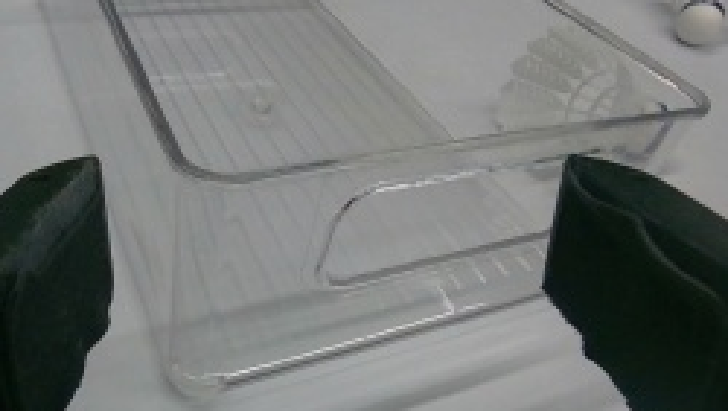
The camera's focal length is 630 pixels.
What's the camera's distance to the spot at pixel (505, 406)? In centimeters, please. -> 19.1 centimeters
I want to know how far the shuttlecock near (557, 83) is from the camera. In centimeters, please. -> 23.8 centimeters
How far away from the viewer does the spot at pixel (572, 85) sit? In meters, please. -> 0.233 meters
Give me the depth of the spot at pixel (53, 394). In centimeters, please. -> 7.6 centimeters
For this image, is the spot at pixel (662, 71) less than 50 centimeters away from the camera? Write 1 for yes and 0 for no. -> 1
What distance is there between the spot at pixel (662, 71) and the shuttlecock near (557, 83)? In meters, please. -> 0.041 meters
